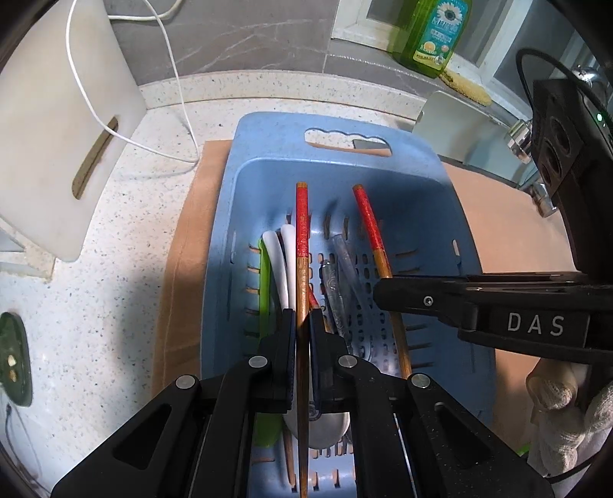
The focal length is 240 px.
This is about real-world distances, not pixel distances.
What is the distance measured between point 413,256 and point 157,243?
0.242m

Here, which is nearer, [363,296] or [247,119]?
[247,119]

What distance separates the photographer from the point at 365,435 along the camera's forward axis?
0.048 m

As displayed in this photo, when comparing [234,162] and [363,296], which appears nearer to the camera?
[234,162]

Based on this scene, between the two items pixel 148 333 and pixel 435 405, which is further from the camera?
pixel 148 333

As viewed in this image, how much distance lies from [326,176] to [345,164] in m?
0.016

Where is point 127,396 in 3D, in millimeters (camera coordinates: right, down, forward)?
(-156, 126, 138)

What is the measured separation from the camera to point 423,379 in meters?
0.067

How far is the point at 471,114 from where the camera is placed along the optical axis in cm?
22.9

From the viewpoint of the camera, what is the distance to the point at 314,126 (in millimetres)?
172

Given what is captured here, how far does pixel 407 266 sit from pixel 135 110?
16.58 inches

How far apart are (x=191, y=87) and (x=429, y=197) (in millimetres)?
357

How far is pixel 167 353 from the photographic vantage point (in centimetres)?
15.7

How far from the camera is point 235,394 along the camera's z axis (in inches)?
2.54

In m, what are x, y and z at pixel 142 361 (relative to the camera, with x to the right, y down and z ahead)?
(-0.137, 0.091, 0.154)

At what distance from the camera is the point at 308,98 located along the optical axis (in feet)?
1.024

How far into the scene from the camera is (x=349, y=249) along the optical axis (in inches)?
8.22
